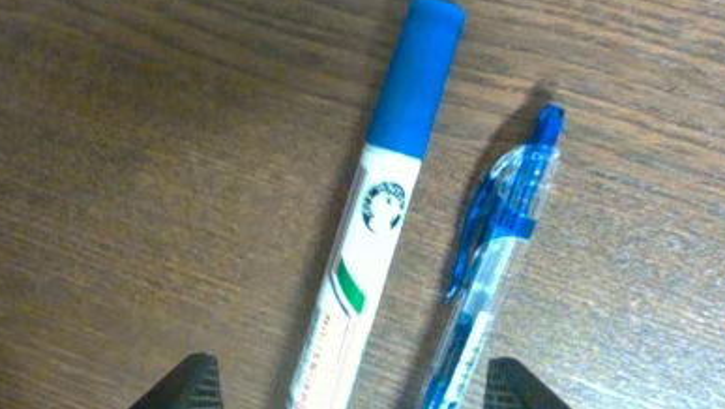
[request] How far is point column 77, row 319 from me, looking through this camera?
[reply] 0.179 m
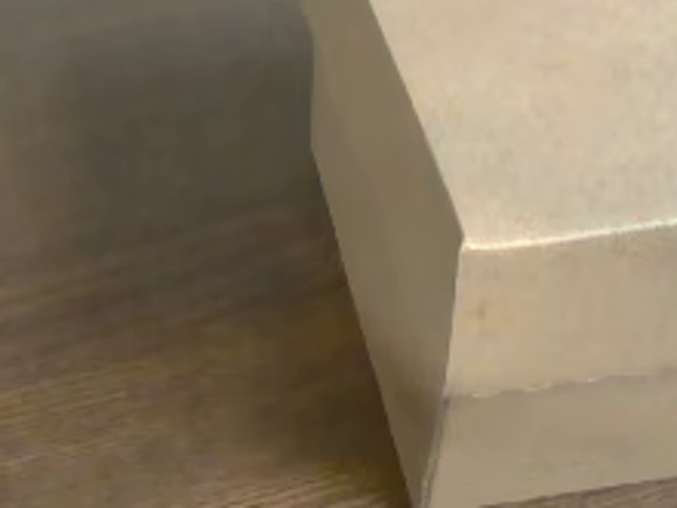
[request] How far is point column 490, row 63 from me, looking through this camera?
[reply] 0.194 m
